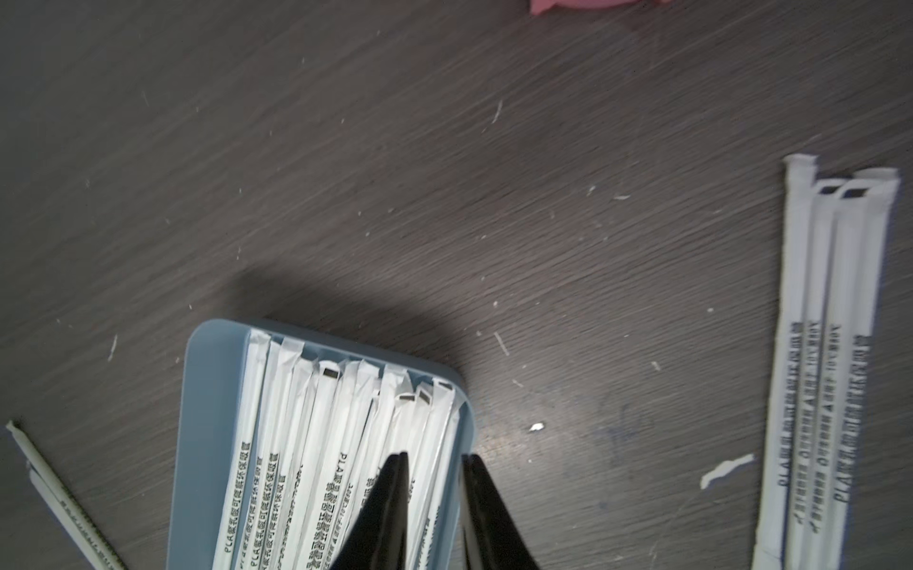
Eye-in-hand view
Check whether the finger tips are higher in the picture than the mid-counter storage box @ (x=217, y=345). No.
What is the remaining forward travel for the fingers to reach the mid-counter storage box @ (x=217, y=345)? Close to 10.7 cm.
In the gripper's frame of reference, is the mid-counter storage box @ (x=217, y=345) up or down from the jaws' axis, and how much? It's 3.8 cm down.
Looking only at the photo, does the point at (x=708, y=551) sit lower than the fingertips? Yes.
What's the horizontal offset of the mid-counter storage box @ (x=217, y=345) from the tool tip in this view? Maybe 15.0 cm left.
